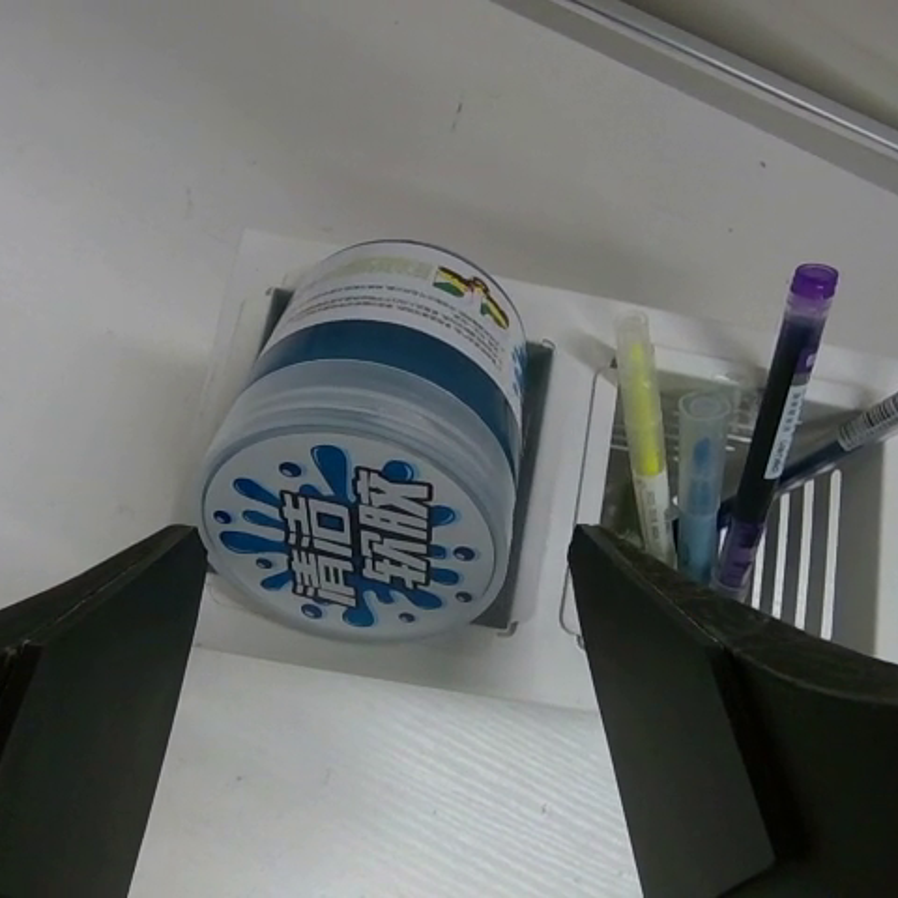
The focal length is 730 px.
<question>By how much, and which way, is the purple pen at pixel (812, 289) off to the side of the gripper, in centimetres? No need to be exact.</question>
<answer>right 10 centimetres</answer>
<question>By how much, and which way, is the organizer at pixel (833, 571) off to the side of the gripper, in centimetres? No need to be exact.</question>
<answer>right 12 centimetres</answer>
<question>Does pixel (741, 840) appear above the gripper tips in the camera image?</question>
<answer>no</answer>
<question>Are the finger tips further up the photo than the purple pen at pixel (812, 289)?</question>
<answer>no</answer>
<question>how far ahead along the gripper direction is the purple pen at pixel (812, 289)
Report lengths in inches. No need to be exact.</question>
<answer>2 inches</answer>
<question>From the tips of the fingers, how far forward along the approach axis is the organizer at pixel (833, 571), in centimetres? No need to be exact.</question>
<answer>2 centimetres</answer>
